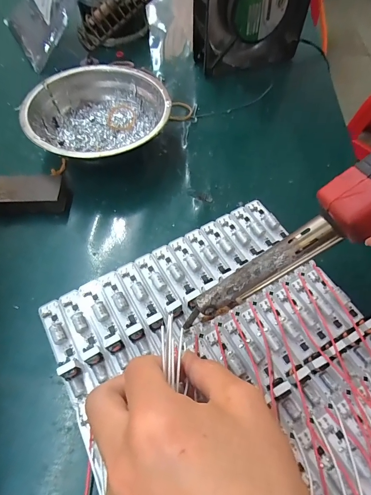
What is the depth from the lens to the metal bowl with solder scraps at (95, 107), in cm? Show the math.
Edges: (19, 122), (171, 101)
Real size parallel to the image plane: about 14.5 cm
Apparent size = sqrt((171 - 19)^2 + (122 - 101)^2) = 153 px
Focal length: about 300 px
Depth = focal length * real size / apparent size = 300 * 14.5 / 153 = 28.4 cm
